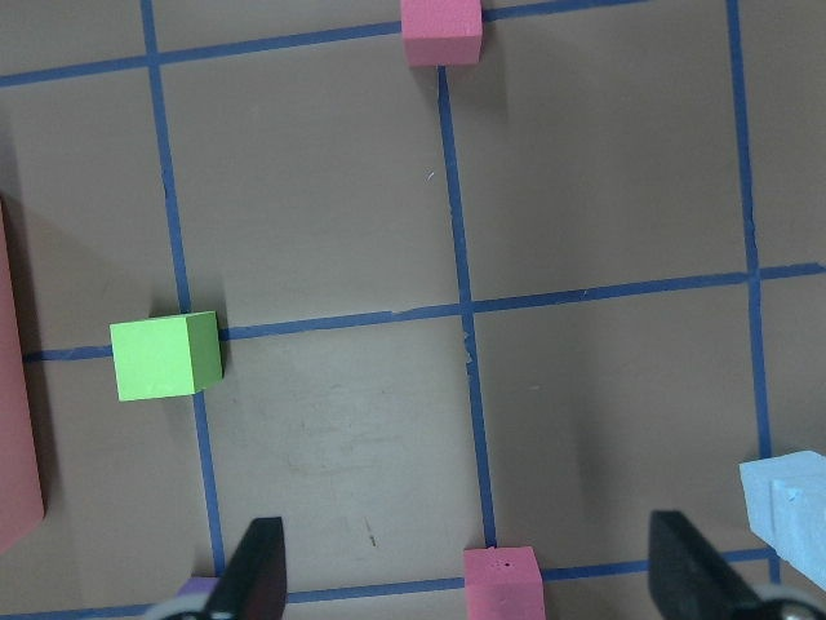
The along-axis distance from the fingertips to the pale blue block @ (798,497) works out to 10.6 inches.
Relative to the gripper, the pale blue block @ (798,497) is on the right.
